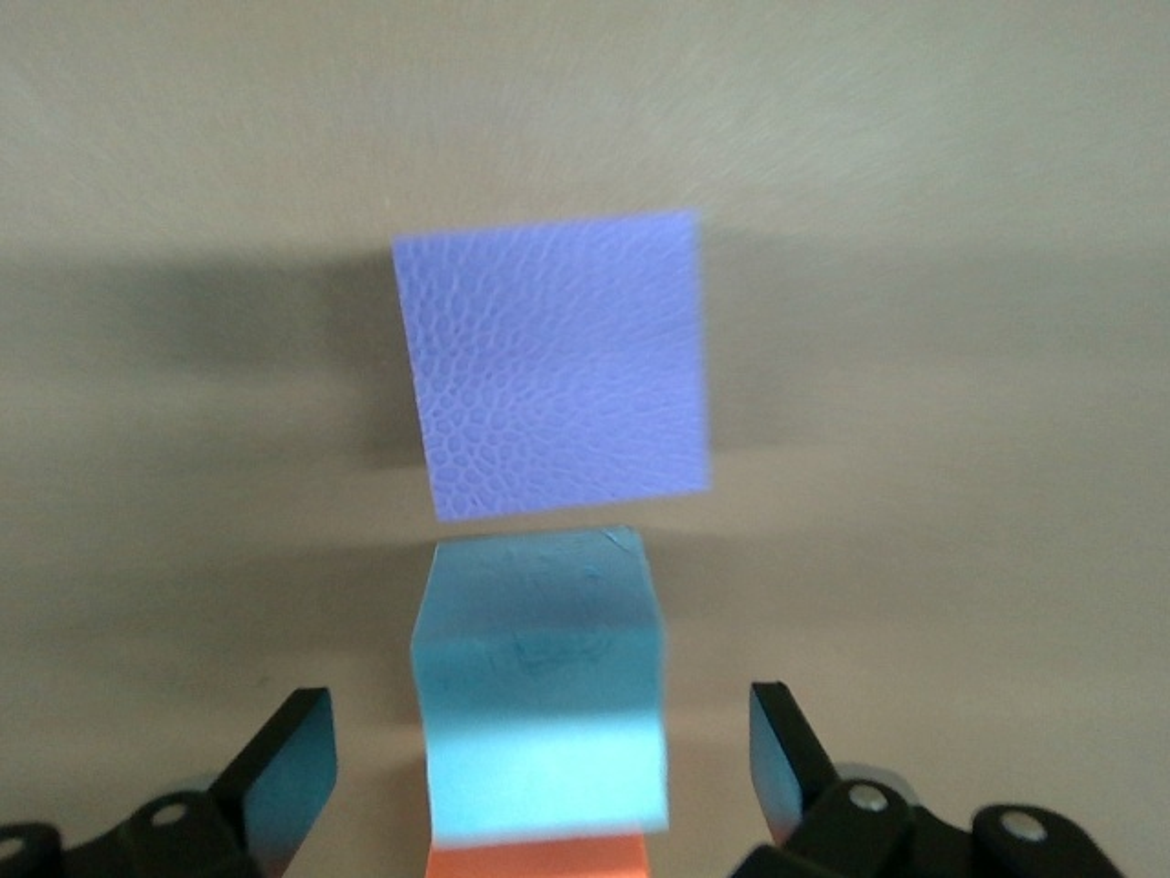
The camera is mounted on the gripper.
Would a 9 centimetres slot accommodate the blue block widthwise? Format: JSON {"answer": true}
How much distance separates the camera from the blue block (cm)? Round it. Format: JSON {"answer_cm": 15}
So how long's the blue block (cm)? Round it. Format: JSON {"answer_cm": 8}
